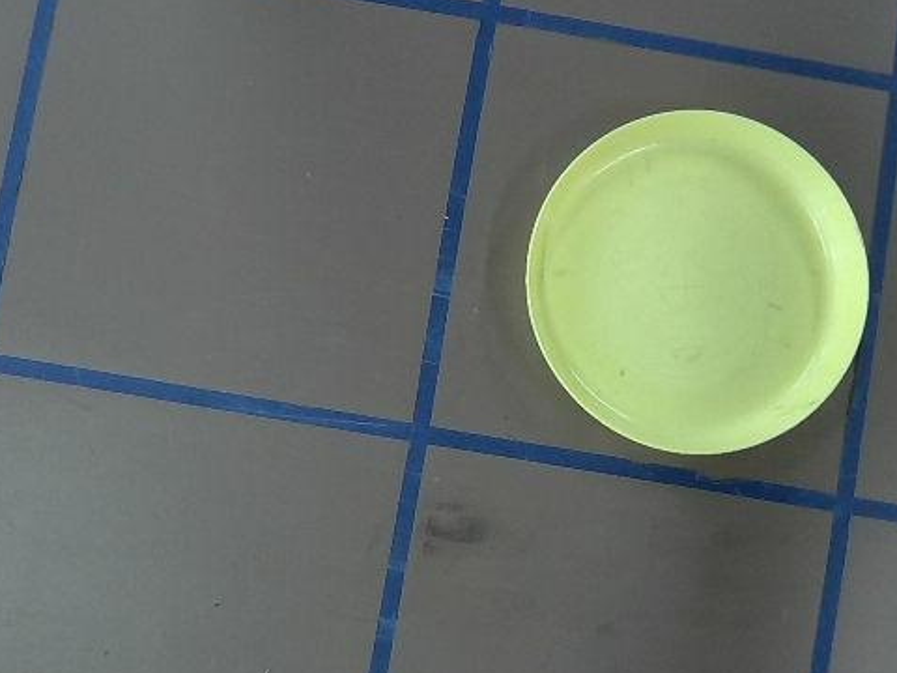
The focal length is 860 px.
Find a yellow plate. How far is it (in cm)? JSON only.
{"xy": [697, 283], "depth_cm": 47.5}
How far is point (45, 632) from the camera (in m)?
0.464
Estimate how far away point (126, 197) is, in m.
0.474
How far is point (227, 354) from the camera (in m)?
0.471
